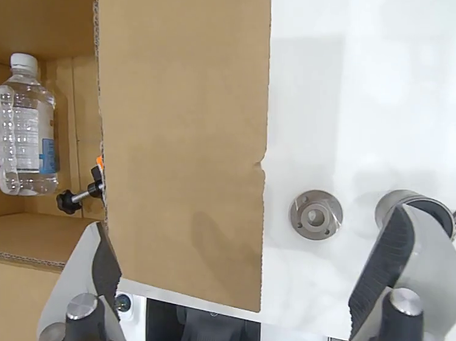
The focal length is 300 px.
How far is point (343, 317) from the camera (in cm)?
33.1
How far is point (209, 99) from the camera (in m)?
0.178
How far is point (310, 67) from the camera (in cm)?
31.5
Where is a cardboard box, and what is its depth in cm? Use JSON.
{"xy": [145, 28], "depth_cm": 18.4}
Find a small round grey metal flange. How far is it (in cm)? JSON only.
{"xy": [316, 211], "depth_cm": 31.9}
